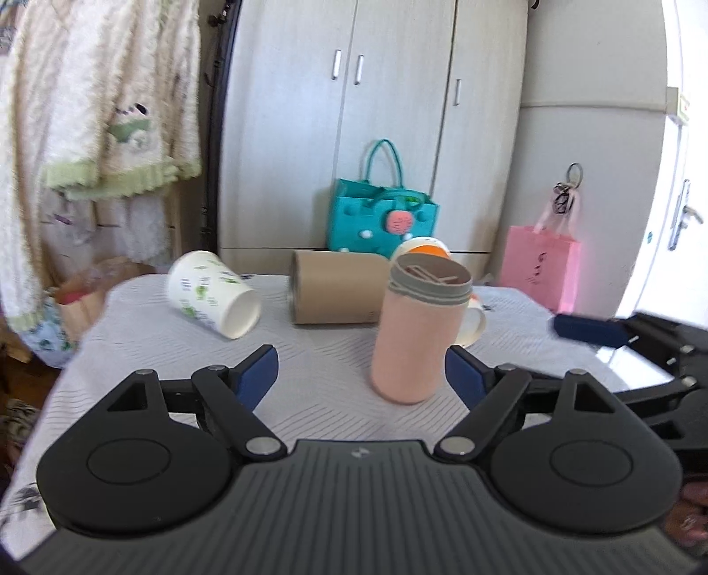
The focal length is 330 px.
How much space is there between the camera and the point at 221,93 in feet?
2.670

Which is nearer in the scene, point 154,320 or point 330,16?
point 154,320

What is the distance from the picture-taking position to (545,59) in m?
0.903

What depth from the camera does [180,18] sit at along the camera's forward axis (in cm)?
56.3

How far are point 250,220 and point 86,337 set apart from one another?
0.775 meters

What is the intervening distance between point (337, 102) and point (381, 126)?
0.157 meters

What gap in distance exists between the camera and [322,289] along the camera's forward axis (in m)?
0.311

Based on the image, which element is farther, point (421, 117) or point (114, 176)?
point (421, 117)

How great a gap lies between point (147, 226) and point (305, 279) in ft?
2.678

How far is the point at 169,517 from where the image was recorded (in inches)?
1.40

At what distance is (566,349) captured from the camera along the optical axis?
0.361 meters

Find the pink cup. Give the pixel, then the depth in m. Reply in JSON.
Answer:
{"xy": [416, 336], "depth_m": 0.220}

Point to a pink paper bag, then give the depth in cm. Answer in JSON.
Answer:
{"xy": [542, 270], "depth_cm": 92.5}

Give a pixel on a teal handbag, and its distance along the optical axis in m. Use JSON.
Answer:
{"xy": [383, 217], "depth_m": 0.871}

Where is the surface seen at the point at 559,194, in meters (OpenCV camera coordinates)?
(0.636, -0.246, 0.890)

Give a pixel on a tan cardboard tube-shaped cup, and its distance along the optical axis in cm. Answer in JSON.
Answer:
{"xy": [336, 288], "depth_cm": 31.7}

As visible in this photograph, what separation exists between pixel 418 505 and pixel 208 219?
3.773ft

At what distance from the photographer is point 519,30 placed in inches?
36.01

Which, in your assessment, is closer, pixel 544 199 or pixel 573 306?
pixel 573 306

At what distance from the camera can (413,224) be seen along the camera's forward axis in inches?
35.44

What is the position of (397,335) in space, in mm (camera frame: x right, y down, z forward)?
(27, 44, 228)
